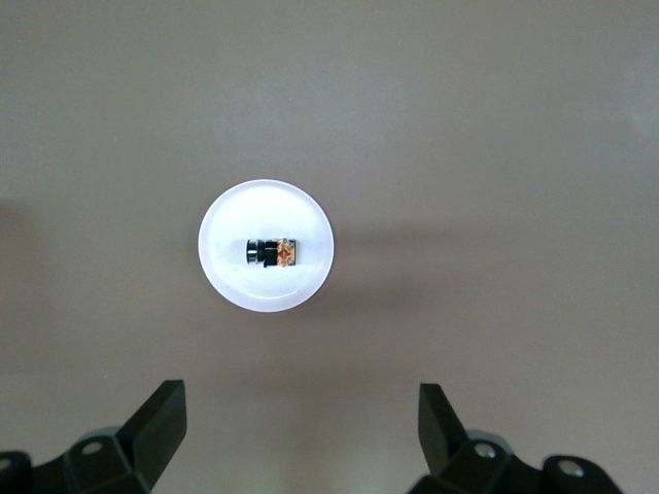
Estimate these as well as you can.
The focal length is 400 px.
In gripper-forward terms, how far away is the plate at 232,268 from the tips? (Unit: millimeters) 399 mm or so.
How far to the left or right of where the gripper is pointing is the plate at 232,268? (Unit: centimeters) 13 cm left, more or less.
